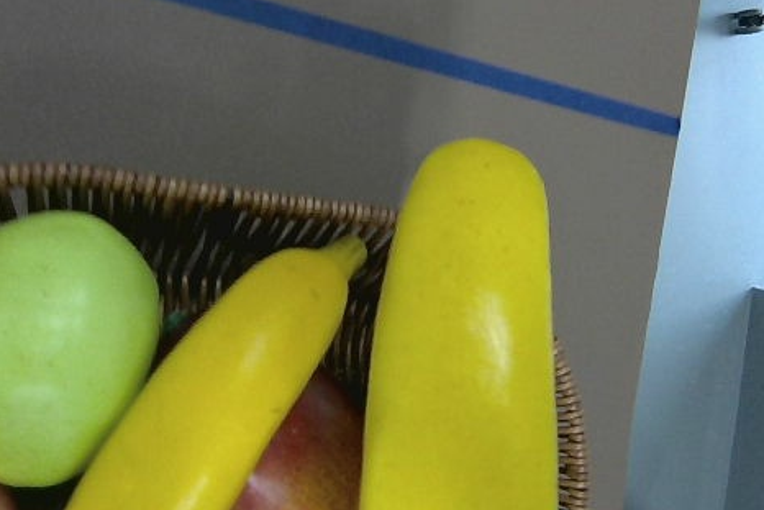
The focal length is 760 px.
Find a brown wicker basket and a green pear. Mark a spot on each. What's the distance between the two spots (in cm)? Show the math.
Brown wicker basket: pixel (199, 232), depth ~ 25.9 cm
Green pear: pixel (10, 343), depth ~ 20.2 cm
Gap in the image plane ~ 4.4 cm
Depth gap = 25.9 - 20.2 = 5.7 cm
Straight-line distance = sqrt(gap in the image plane**2 + depth gap**2) = sqrt(4.4**2 + 5.7**2) = 7.2 cm
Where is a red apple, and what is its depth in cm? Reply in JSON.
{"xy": [297, 502], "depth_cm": 21.9}
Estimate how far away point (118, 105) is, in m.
0.278
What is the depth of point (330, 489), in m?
0.224
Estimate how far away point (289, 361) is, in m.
0.212
